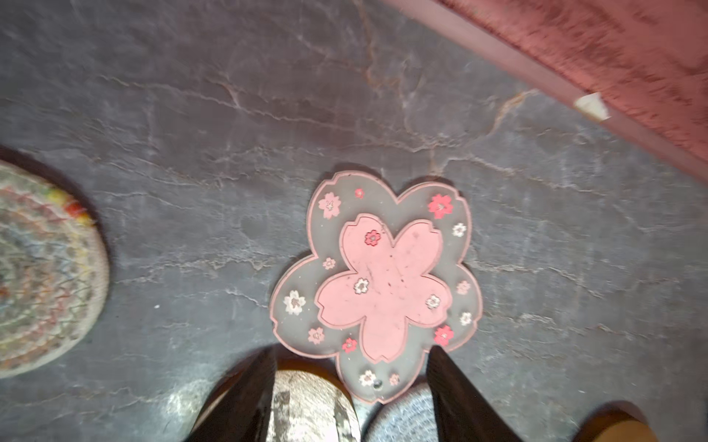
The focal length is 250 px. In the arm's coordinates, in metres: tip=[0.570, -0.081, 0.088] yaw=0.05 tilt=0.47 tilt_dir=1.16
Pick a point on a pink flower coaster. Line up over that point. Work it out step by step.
Pink flower coaster: pixel (377, 275)
Where the gripper would land: (327, 294)
Offset right in the image ≈ 0.036 m
Offset up in the image ≈ 0.009 m
Image right, in the arm's axes = (cos(yaw), sin(yaw)) = (cos(0.05), sin(0.05)) = (0.999, 0.050)
Image up, in the arm's axes = (-sin(yaw), cos(yaw)) = (-0.050, 0.999)
Move = offset right × image right + offset up × image up = 0.036 × (0.999, 0.050) + 0.009 × (-0.050, 0.999) = (0.036, 0.011) m
New position = tip + move = (0.570, -0.081) + (0.036, 0.011) = (0.606, -0.070) m
Distance to move = √(0.036² + 0.011²) = 0.038 m
Lined up before the move (within 0.02 m)? 0.038 ≥ 0.02, so no
